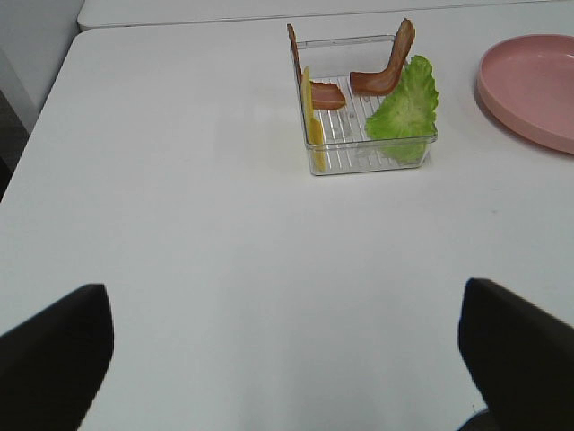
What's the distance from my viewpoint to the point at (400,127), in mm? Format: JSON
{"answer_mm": 491}
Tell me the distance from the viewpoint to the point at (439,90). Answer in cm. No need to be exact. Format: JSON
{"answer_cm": 57}
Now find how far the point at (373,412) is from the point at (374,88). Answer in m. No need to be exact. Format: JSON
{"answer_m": 0.38}
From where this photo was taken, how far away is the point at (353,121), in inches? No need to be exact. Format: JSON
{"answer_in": 21}
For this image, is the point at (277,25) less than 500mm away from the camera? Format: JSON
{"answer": false}
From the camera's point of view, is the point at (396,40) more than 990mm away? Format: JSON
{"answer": false}
